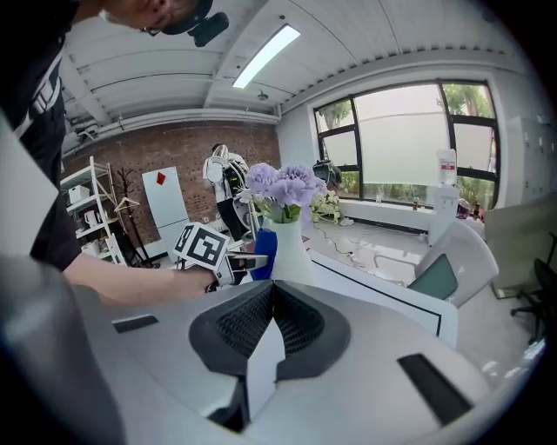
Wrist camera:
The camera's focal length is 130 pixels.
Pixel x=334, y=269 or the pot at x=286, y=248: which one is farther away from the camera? Pixel x=334, y=269 is more distant.
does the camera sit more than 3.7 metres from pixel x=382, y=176 No.
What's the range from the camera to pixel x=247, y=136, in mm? 2822 millimetres.
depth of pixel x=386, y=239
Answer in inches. Estimated at 67.0 inches.
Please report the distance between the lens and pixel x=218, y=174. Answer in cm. Roughly 39.5 centimetres.
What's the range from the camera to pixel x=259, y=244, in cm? Its depth is about 32.0 centimetres.
